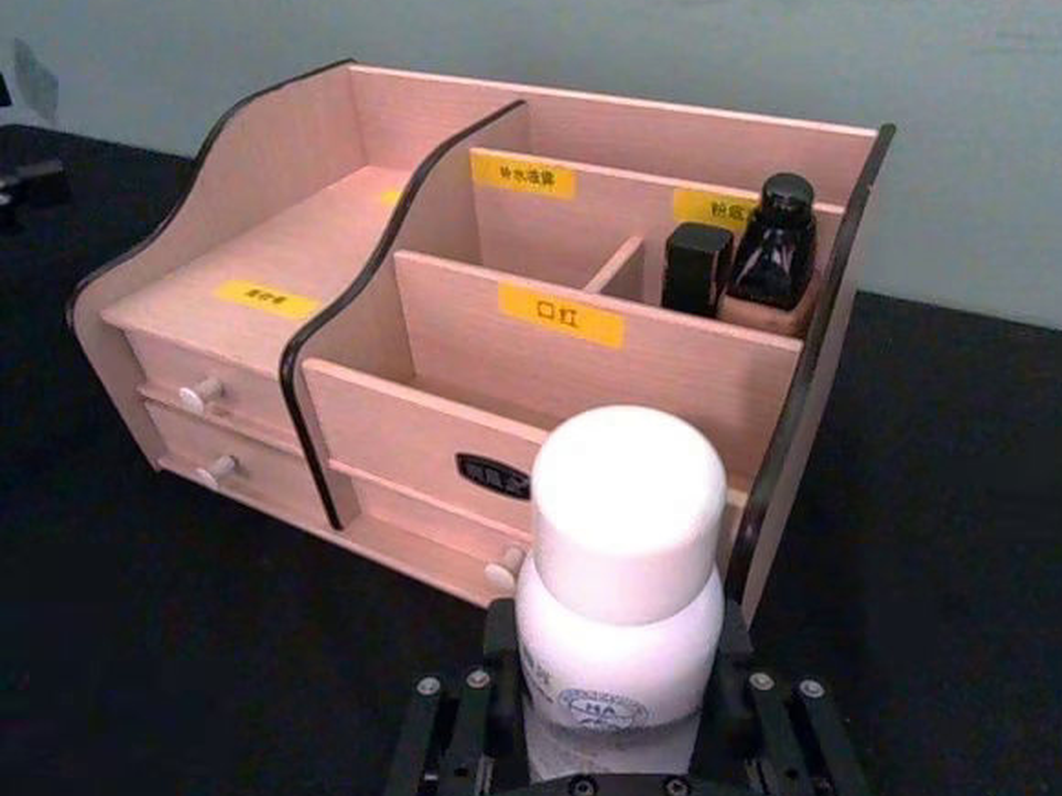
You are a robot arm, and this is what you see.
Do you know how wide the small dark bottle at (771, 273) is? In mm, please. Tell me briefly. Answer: The small dark bottle at (771, 273) has a width of 24 millimetres.
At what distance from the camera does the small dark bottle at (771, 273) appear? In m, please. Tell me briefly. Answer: The depth of the small dark bottle at (771, 273) is 0.236 metres.
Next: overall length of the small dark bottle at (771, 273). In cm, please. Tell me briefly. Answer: Measured along its longest side, the small dark bottle at (771, 273) is about 4.2 centimetres.
